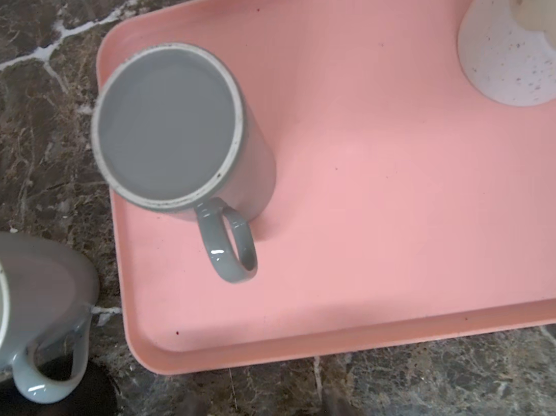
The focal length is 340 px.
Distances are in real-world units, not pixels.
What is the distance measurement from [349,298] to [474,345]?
0.295 ft

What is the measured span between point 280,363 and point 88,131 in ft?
0.791

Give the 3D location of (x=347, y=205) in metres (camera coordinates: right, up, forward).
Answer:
(0.051, 0.001, 0.259)

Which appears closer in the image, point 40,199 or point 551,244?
point 551,244

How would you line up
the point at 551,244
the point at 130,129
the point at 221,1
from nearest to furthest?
the point at 130,129 < the point at 551,244 < the point at 221,1

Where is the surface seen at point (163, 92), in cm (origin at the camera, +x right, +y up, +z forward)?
(-5.5, 5.1, 16.2)

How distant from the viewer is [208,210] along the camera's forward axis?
0.559ft

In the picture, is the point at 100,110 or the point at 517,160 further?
the point at 517,160

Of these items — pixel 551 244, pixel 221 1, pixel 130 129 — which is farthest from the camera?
pixel 221 1

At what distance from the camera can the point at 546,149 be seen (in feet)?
0.818

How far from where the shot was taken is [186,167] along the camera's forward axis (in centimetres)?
15.7

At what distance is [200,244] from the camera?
0.875ft

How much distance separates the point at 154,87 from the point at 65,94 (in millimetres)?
189

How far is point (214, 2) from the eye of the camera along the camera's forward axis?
10.94 inches

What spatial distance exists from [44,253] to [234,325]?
0.454 feet

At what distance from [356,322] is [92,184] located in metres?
0.238

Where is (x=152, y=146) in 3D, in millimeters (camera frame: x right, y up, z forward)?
(-60, 27, 160)

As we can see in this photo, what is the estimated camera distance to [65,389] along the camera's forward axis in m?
0.189

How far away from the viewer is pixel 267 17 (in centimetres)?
28.0

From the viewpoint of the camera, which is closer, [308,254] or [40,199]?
[308,254]

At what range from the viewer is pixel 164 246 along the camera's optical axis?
26.9 cm

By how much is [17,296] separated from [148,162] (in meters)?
0.105

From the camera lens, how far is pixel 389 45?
267 millimetres
